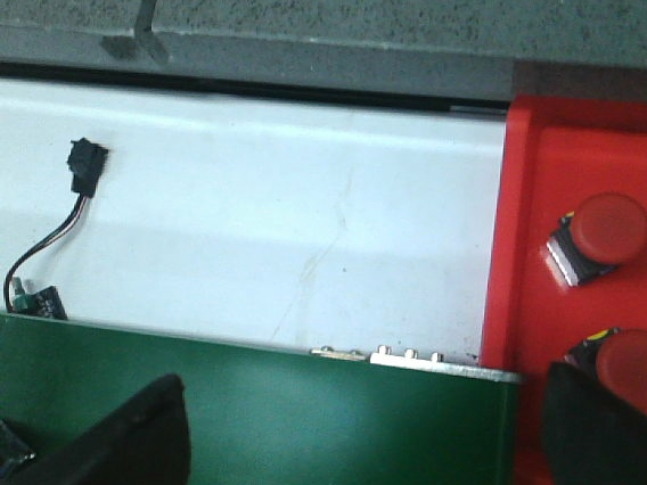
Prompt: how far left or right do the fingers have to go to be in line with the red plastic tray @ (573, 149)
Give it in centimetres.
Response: Something like 13.6 cm right.

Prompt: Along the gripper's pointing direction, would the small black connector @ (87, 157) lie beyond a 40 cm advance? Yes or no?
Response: No

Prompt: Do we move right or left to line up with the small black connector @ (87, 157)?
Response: Left, no doubt.

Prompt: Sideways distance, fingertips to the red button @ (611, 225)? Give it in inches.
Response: It comes to 4.8 in right.

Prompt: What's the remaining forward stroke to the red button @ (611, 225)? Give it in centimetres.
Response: About 16.7 cm, forward only.

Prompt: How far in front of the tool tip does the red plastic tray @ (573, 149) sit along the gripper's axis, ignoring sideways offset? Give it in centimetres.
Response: Roughly 26.3 cm.

